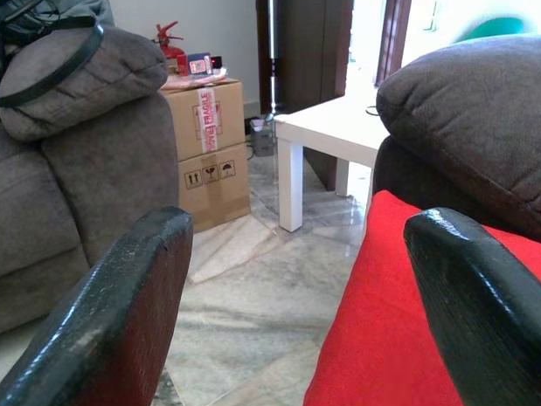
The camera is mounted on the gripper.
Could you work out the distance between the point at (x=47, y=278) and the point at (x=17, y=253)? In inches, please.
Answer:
Approx. 3.7 in.
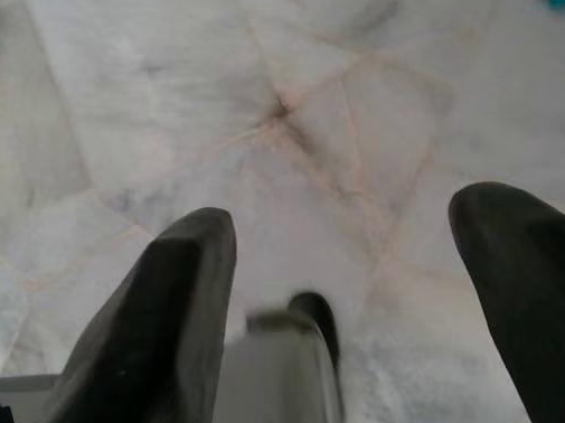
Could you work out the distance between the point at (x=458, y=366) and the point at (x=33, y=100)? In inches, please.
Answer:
Approx. 29.3 in.
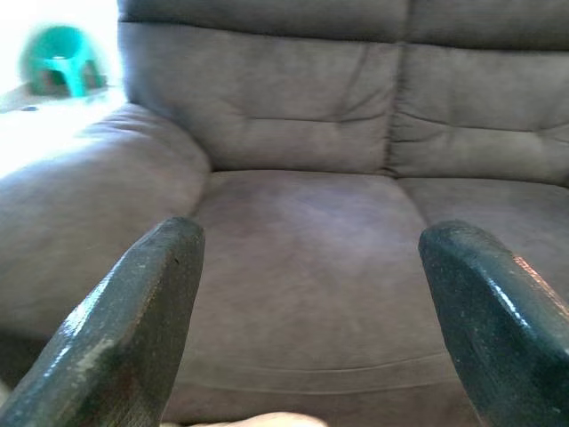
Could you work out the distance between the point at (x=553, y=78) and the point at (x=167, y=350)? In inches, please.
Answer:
Approx. 44.5 in.
